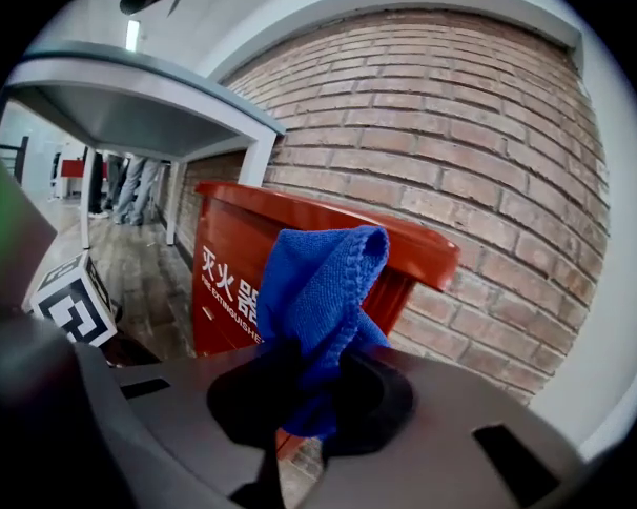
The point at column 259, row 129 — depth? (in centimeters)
Around 35 centimeters.
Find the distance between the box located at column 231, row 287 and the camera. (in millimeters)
Around 178 millimeters.
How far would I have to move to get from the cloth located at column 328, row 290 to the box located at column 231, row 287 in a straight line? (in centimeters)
Around 15 centimeters.
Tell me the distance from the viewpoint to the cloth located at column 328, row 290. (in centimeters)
Around 8 centimeters.
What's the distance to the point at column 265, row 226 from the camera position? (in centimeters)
Around 14 centimeters.
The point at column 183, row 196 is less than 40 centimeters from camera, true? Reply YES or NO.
NO.
